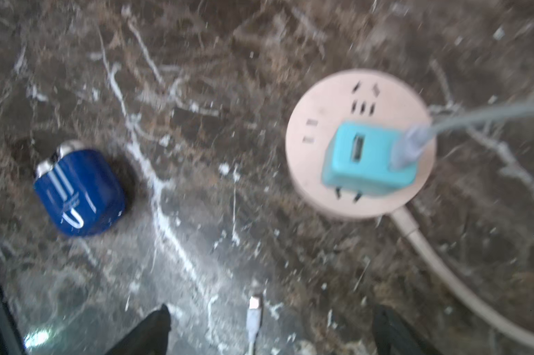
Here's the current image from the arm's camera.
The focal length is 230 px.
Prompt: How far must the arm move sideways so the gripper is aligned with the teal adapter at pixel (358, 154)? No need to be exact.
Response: 4 cm to the right

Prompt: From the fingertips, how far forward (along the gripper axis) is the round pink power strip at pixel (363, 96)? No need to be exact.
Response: 12 cm

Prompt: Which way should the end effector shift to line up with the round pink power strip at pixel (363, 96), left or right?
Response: Right

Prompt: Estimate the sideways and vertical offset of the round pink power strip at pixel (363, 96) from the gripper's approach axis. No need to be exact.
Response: 6 cm to the right; 7 cm up

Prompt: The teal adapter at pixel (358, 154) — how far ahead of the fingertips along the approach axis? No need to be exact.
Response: 5 cm

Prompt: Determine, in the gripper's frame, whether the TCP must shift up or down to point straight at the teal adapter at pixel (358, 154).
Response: Up

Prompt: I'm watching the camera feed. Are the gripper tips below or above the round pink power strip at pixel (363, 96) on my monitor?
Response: Below

